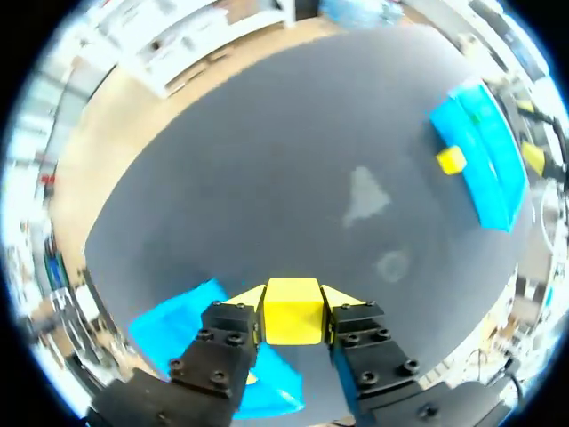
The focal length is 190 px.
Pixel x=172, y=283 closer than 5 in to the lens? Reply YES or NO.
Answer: NO
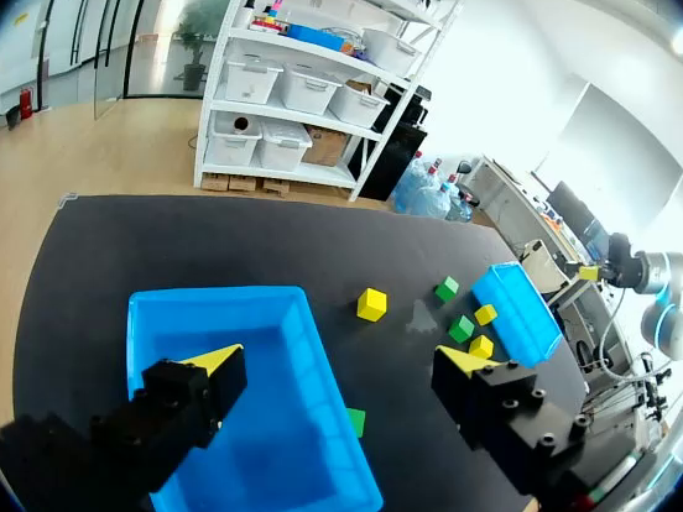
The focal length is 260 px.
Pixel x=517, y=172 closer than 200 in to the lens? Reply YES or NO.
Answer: YES
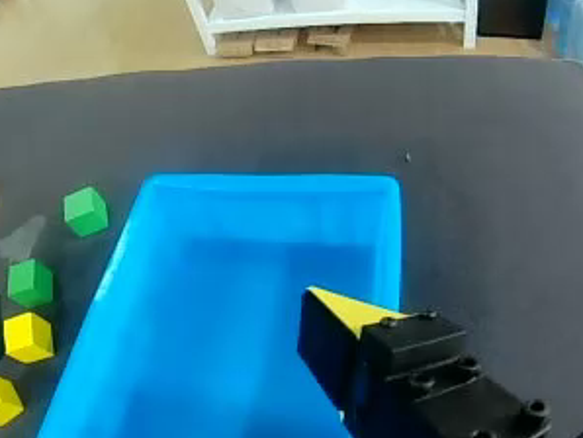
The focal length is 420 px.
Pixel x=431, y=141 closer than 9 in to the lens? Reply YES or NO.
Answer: NO
